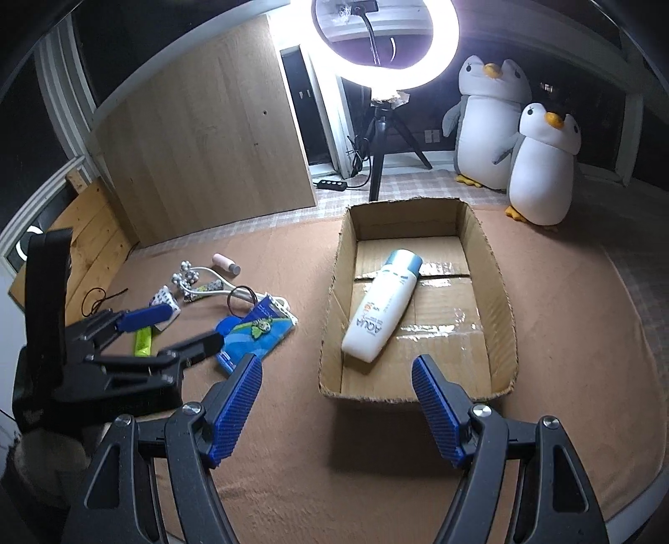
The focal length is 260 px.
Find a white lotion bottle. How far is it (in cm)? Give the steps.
Pixel: (383, 306)
Opposite edges: (365, 295), (402, 315)
Size in pixels = sqrt((402 - 365)**2 + (315 - 295)**2) = 42 px
Physical size ~ 4.6 cm
Distance from the camera = focal length * physical size / size in pixels = 260 * 4.6 / 42 = 28.5 cm
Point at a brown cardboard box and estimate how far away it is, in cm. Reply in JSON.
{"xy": [500, 301], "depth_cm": 21.9}
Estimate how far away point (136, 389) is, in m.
0.098
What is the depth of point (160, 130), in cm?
39.1
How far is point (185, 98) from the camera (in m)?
0.346
